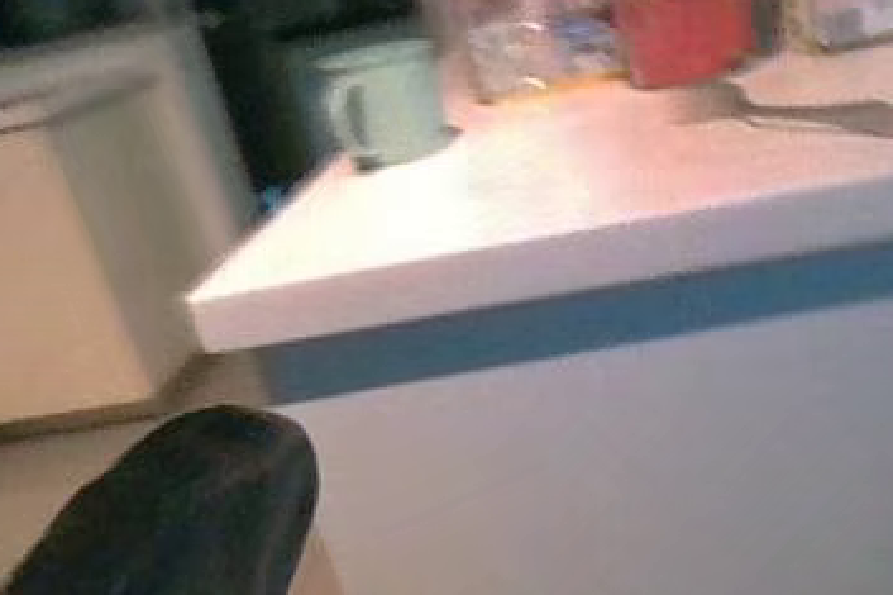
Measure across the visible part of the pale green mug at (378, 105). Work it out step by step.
Actual size ≈ 8.3 cm
Edge pixels: (330, 116), (438, 92)
Size in pixels = √((438 - 330)² + (116 - 92)²) = 111 px
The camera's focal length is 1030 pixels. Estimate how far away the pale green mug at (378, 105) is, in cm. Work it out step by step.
Depth = focal length × actual size / size in pixels = 1030 × 8.3 / 111 = 77.0 cm
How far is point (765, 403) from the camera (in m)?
0.566
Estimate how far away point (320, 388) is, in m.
0.587
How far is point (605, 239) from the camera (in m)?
0.517
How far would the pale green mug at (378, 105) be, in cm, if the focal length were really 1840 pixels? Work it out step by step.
Depth = focal length × actual size / size in pixels = 1840 × 8.3 / 111 = 137.6 cm
